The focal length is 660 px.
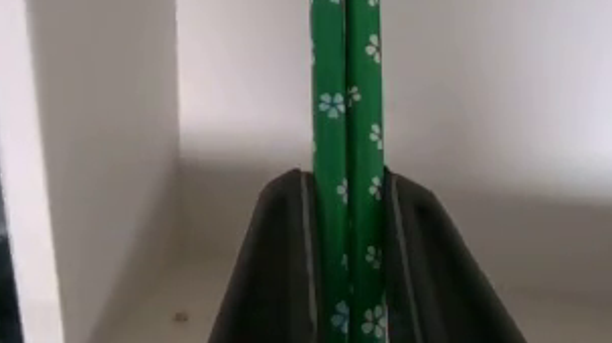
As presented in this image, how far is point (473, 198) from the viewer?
0.35 metres

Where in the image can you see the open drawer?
(77, 113)

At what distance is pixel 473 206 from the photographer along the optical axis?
34.7 centimetres

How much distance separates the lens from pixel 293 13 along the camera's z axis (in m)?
0.32

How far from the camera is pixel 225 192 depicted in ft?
1.21

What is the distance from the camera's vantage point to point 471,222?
1.152ft
